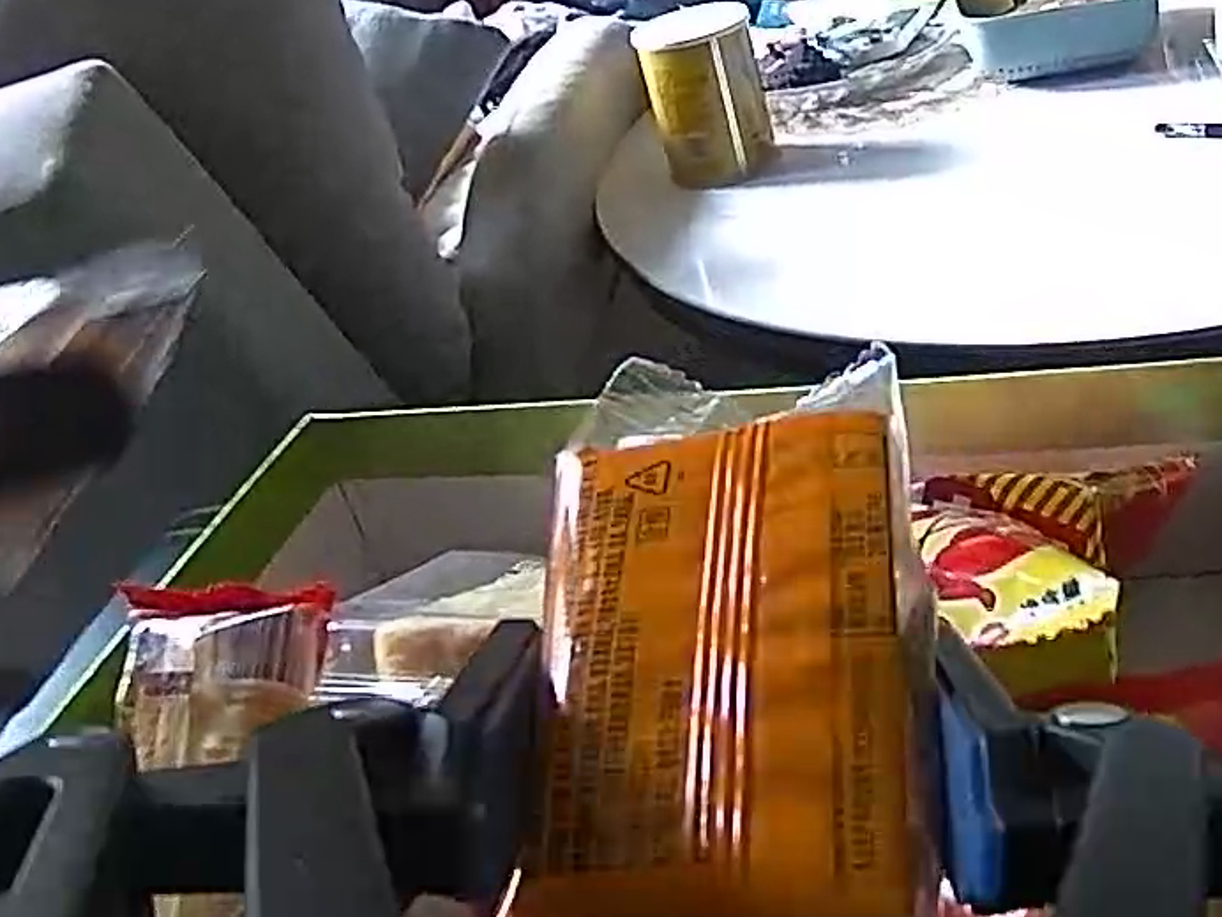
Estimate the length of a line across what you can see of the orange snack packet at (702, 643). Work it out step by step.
Physical span ~ 3.3 cm
Endpoints: (545, 647), (907, 640)
Apparent span = sqrt((907 - 545)**2 + (647 - 640)**2) = 362 px
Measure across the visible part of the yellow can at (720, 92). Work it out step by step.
Physical span ~ 7.5 cm
Endpoints: (652, 109), (762, 83)
Apparent span = sqrt((762 - 652)**2 + (109 - 83)**2) = 113 px
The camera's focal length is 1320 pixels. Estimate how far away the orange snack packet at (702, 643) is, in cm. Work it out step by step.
Distance from the camera = focal length * physical span / apparent span = 1320 * 3.3 / 362 = 12.0 cm
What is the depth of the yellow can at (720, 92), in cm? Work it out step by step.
Distance from the camera = focal length * physical span / apparent span = 1320 * 7.5 / 113 = 87.6 cm
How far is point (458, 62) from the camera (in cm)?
77.3
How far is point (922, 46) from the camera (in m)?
0.982
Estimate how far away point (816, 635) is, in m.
0.114
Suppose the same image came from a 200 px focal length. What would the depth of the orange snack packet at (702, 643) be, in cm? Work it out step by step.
Distance from the camera = focal length * physical span / apparent span = 200 * 3.3 / 362 = 1.8 cm
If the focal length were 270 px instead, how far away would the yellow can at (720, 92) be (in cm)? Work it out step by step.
Distance from the camera = focal length * physical span / apparent span = 270 * 7.5 / 113 = 17.9 cm
